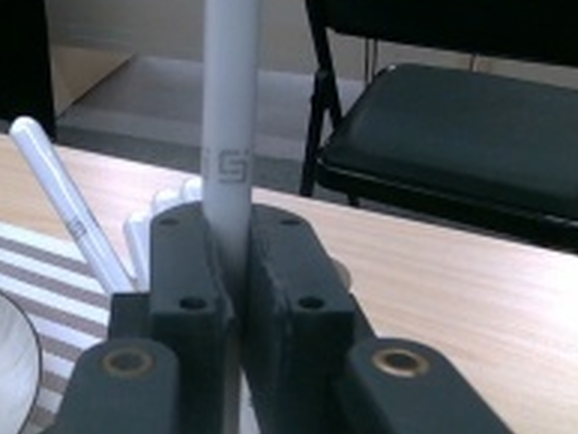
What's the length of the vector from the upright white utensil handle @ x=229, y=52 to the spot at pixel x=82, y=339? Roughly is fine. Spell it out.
Three hundred twenty-five millimetres.
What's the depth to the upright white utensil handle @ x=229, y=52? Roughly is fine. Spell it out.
Ninety-one millimetres.
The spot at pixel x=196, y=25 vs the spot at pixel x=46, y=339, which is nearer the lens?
The spot at pixel x=46, y=339.
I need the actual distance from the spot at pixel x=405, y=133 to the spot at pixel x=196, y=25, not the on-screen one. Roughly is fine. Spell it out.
Eight hundred forty-seven millimetres.
